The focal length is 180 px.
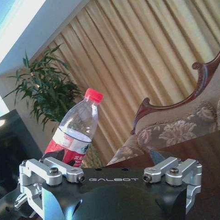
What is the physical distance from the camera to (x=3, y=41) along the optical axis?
7.050ft

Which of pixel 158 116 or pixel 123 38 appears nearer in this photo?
pixel 158 116

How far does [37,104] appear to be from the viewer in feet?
7.202

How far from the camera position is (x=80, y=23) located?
249.2 centimetres

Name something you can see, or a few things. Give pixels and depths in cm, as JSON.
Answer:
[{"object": "bottle", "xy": [74, 130], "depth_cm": 30.4}]

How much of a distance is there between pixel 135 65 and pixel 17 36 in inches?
58.09

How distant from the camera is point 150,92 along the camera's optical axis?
2.366 meters

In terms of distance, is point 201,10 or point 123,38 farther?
point 123,38

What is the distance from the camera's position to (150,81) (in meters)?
2.320

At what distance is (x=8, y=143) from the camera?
2286 mm

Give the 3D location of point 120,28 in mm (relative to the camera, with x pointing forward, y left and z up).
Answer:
(2280, -129, 1036)

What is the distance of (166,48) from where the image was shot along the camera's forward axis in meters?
2.129

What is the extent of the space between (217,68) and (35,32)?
2040 mm

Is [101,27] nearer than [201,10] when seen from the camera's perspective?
No

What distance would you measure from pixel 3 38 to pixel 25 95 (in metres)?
0.745

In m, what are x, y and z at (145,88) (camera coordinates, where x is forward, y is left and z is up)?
(2.373, -0.466, 0.283)

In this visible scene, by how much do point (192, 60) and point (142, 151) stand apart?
3.826 ft

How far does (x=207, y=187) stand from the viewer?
39.7cm
